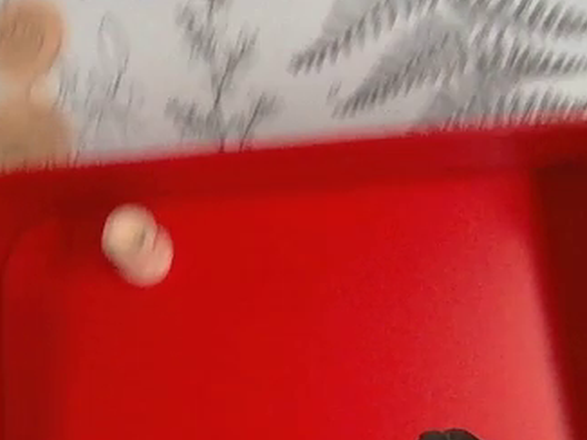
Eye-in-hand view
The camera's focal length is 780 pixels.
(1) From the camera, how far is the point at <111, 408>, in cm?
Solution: 22 cm.
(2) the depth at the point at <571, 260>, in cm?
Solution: The point at <571, 260> sits about 24 cm away.
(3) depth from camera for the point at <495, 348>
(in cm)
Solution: The point at <495, 348> sits about 23 cm away.
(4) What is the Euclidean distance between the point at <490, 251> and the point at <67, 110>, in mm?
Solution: About 132 mm, straight-line.
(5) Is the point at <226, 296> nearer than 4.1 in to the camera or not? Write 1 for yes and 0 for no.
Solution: 0
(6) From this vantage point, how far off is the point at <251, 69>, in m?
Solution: That's 0.25 m.
